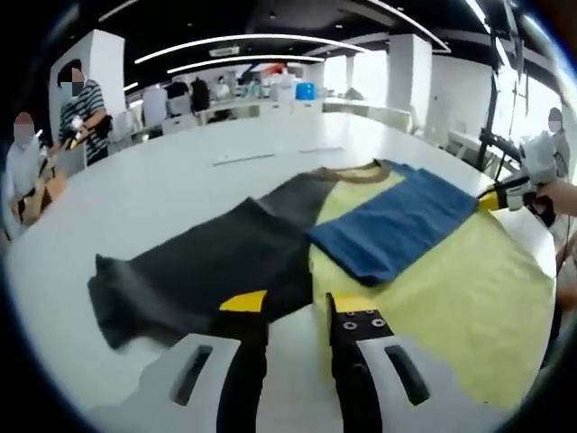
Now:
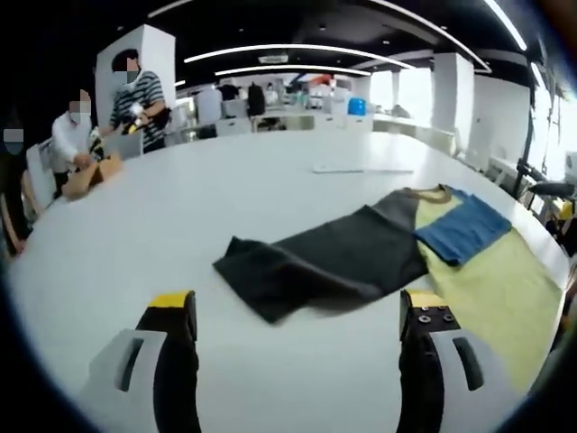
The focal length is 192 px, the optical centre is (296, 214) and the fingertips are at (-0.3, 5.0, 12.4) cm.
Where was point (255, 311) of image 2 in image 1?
[104, 336]
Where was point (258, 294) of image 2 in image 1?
[102, 319]
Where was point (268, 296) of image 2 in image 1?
[108, 321]
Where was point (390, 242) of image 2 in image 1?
[265, 250]
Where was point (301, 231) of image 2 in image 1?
[164, 241]
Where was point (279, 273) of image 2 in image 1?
[110, 298]
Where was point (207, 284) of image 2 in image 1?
[83, 306]
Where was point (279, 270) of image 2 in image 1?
[111, 293]
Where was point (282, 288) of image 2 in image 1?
[113, 313]
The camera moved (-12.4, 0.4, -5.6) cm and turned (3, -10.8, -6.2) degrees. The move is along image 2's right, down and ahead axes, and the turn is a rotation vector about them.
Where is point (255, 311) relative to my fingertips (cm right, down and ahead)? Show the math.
In image 1: (104, 336)
Lens distortion: too large to triangulate
Depth by eye ≈ 15.9 cm
Right of the camera ≈ -3.8 cm
Down from the camera ≈ 9.0 cm
Offset = (right, down, depth) - fingertips = (-3.8, 9.0, 15.9) - (-0.3, 5.0, 12.4) = (-3.5, 4.0, 3.5) cm
Between the fingers? no
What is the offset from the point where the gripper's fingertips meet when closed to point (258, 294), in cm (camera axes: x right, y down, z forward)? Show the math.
In image 1: (102, 319)
Lens distortion: too large to triangulate
Depth by eye ≈ 16.7 cm
Right of the camera ≈ -3.6 cm
Down from the camera ≈ 7.6 cm
Offset = (right, down, depth) - fingertips = (-3.6, 7.6, 16.7) - (-0.3, 5.0, 12.4) = (-3.3, 2.6, 4.3) cm
Between the fingers? no
